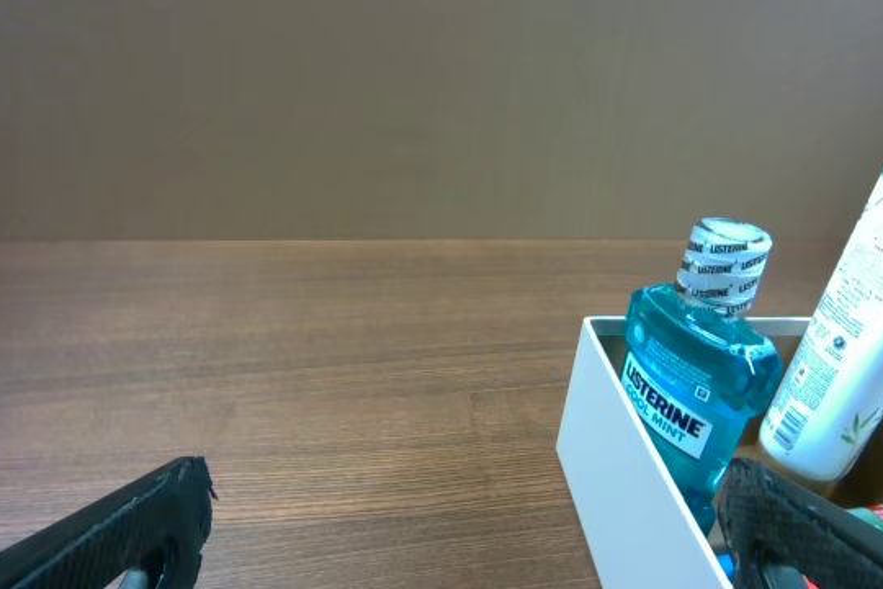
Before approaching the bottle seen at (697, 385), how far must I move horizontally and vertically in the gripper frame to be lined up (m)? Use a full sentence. The alignment correction needed for the bottle seen at (697, 385) in the gripper frame is 0.101 m to the right and 0.064 m down.
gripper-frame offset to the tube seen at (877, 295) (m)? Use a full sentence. The TCP reaches the tube seen at (877, 295) after a tool-frame translation of 0.199 m to the right, 0.039 m down and 0.159 m forward.
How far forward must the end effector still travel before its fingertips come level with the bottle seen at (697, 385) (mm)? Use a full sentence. For the fingertips to be even with the bottle seen at (697, 385), the arm must advance 120 mm.
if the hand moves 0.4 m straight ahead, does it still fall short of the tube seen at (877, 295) no
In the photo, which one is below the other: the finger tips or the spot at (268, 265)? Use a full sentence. In the photo, the finger tips are below the spot at (268, 265).
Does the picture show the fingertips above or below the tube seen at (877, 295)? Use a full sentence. In the picture, the fingertips are below the tube seen at (877, 295).
